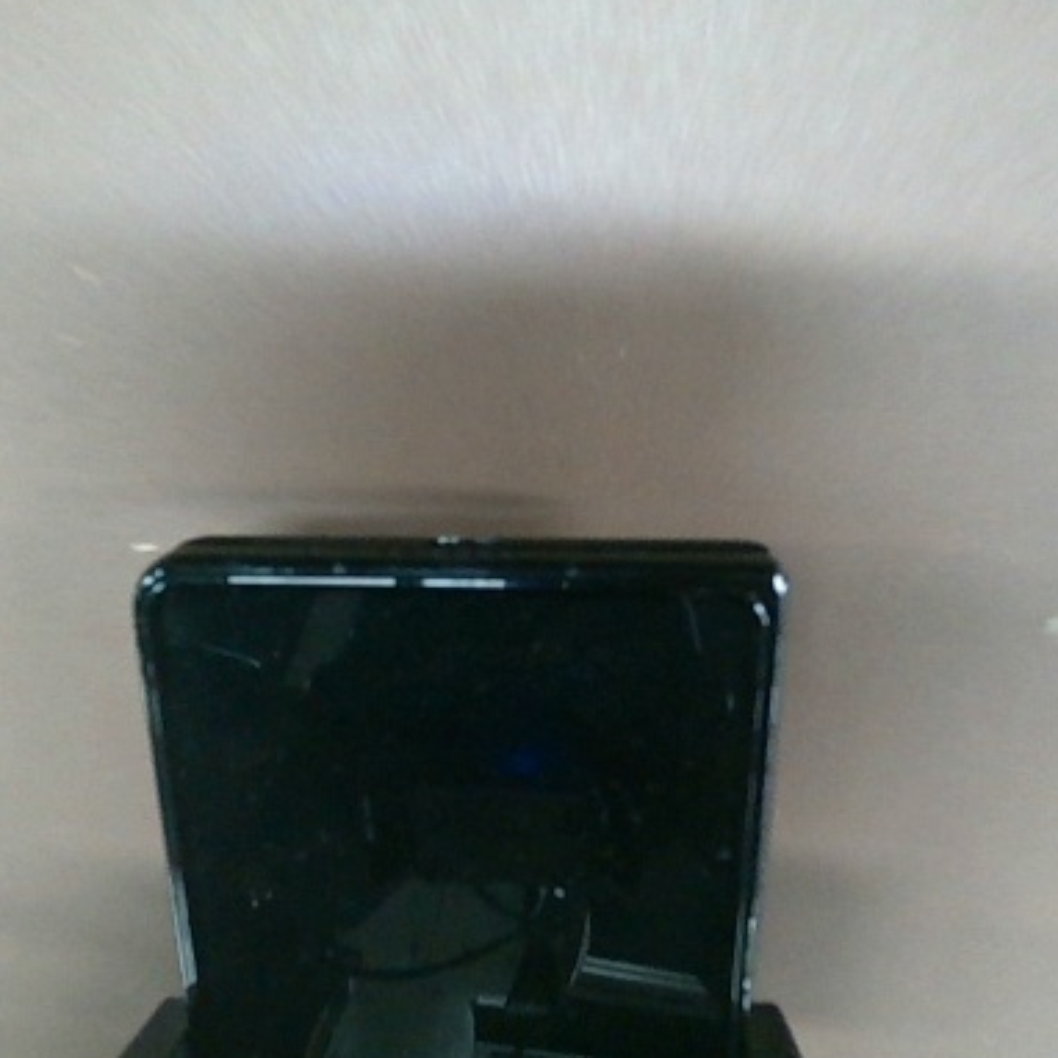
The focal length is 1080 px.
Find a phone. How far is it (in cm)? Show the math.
Pixel: (461, 768)
Edge pixels: (178, 926), (751, 926)
Span in the image = 751 - 178 = 573 px
Physical span ≈ 7.2 cm
Depth = focal length · physical span / span in the image = 1080 · 7.2 / 573 = 13.6 cm
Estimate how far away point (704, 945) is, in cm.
13.1
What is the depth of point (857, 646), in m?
0.155
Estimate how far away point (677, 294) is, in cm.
13.7
